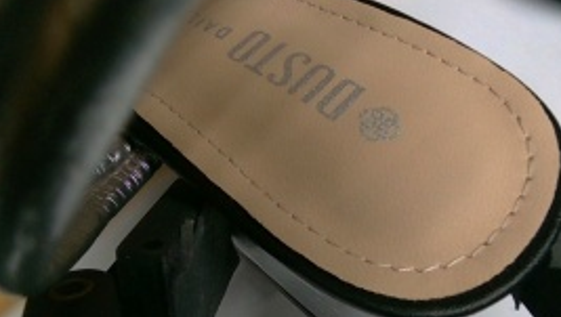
which one closer to camera, the spot at pixel x=276, y=80 or the spot at pixel x=433, y=282? Answer in a sentence.
The closer one is the spot at pixel x=433, y=282.
Judging from the image, how far is the spot at pixel x=276, y=80 from the tan insole at x=345, y=158? No need to be exact. Tell me briefly.
roughly 23 mm
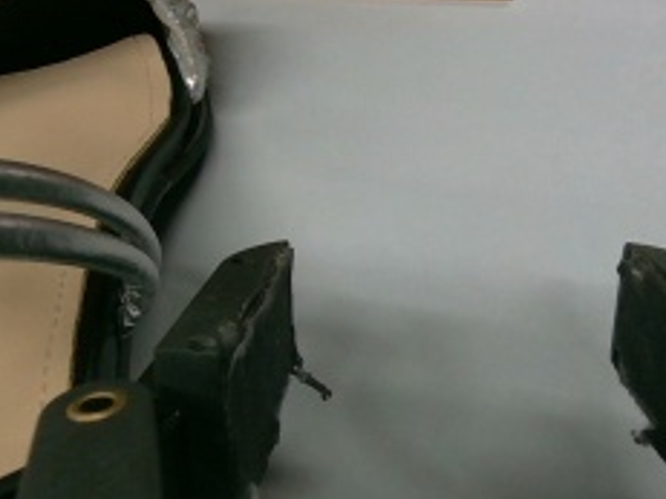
which one closer to camera, the spot at pixel x=185, y=180 or the spot at pixel x=534, y=183? Answer in a sentence.
The closer one is the spot at pixel x=534, y=183.
Judging from the image, how far is the spot at pixel x=468, y=312 from the spot at pixel x=321, y=15? No need to be exact. Tell me briefly.
roughly 122 mm
